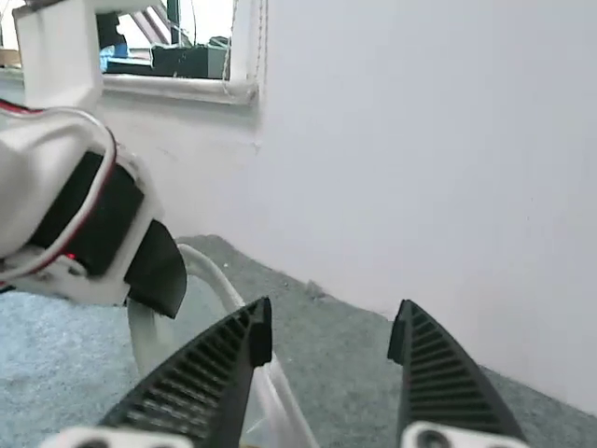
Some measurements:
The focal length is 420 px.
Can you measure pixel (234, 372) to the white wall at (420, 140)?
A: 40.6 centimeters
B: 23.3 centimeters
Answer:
A
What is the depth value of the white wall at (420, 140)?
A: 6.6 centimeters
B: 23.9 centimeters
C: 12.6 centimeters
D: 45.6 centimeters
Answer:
D
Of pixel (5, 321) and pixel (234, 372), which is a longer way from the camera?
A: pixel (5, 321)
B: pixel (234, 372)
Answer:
A
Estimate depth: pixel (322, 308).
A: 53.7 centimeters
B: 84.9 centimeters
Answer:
A
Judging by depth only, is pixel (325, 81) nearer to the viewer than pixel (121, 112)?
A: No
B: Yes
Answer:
B
